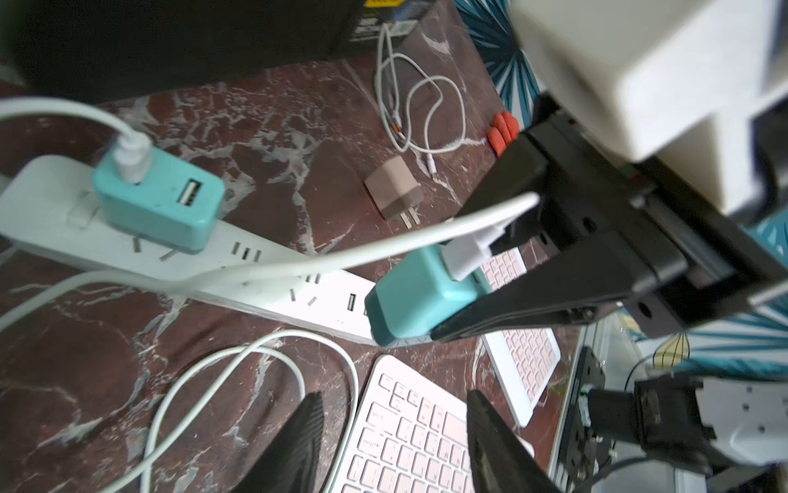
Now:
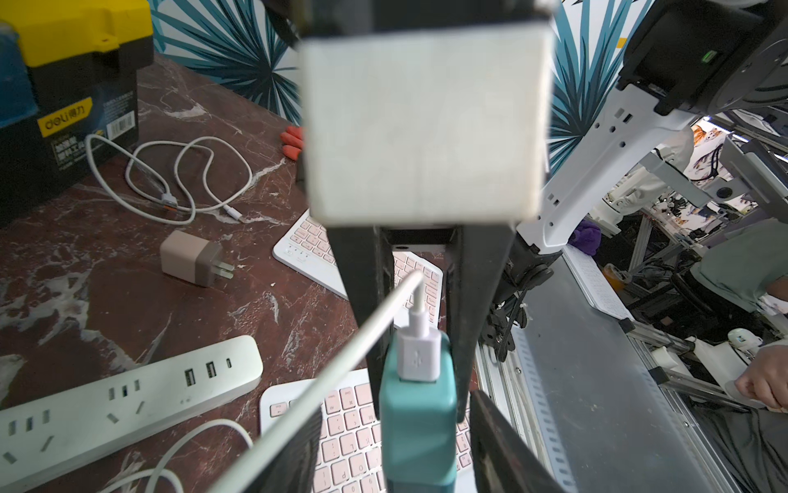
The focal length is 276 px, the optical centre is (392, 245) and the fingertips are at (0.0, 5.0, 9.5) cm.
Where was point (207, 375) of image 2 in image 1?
[362, 310]
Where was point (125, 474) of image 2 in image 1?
[268, 345]
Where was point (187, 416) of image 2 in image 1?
[326, 331]
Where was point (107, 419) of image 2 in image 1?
[289, 293]
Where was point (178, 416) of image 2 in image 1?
[322, 327]
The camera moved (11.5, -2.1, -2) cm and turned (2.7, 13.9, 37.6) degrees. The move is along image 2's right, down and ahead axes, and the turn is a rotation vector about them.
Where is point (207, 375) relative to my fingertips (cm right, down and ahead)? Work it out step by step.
Same point in image 1: (362, 310)
Lens distortion: small
With the camera's turn undone = (362, 310) rotated by (-2.7, -13.9, -37.6) degrees = (349, 353)
Parallax in x = 349 - 207 = 142 px
Pixels from centre = 349 - 392 = -43 px
Depth = (focal length × move right - pixels from centre × move ahead) / parallax = (276 × 11.5 - (-43) × (-2)) / 142 = (3174 - 86) / 142 = 3088 / 142 = 21.7 cm
Right of the camera ≈ -14.6 cm
Down from the camera ≈ 9.6 cm
Offset = (right, down, depth) - fingertips = (-14.6, 9.6, 21.7) - (0.0, 5.0, 9.5) = (-14.6, 4.6, 12.2) cm
Is that point where the fingertips would close? no
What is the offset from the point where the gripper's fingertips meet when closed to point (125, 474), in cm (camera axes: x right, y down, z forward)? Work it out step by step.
Same point in image 1: (268, 345)
Lens distortion: small
With the camera's turn undone = (268, 345) rotated by (-2.7, -13.9, -37.6) degrees = (288, 458)
Parallax in x = 288 - 125 = 163 px
Pixels from centre = 288 - 392 = -104 px
Depth = (focal length × move right - pixels from centre × move ahead) / parallax = (276 × 11.5 - (-104) × (-2)) / 163 = (3174 - 208) / 163 = 2966 / 163 = 18.2 cm
Right of the camera ≈ -17.7 cm
Down from the camera ≈ 14.2 cm
Offset = (right, down, depth) - fingertips = (-17.7, 14.2, 18.2) - (0.0, 5.0, 9.5) = (-17.7, 9.2, 8.7) cm
Is that point where the fingertips would close? no
